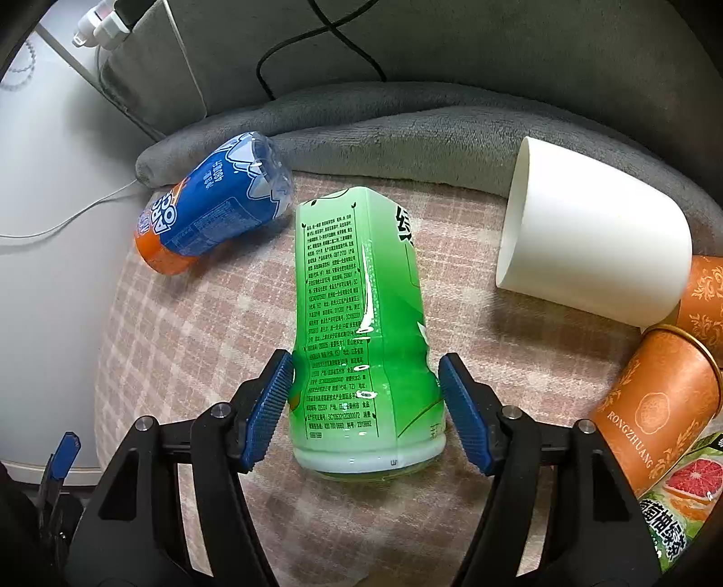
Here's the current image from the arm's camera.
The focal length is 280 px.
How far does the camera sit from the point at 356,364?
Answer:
Approximately 9.1 centimeters.
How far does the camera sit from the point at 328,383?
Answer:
Approximately 9.0 centimeters.
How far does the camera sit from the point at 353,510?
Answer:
Approximately 12.3 centimeters.
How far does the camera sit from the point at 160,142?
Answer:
Approximately 23.1 centimeters.
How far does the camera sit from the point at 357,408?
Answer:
Approximately 8.3 centimeters.
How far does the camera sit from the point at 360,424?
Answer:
Approximately 8.0 centimeters.
